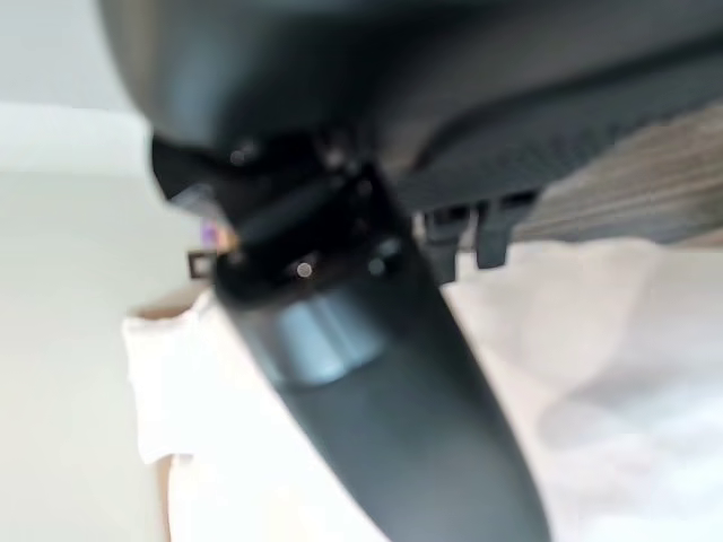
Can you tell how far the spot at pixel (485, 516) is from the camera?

Estimated at 0.073 metres.

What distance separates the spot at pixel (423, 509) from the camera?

Its depth is about 0.074 metres.

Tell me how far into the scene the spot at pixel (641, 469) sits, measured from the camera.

Depth: 0.151 metres.

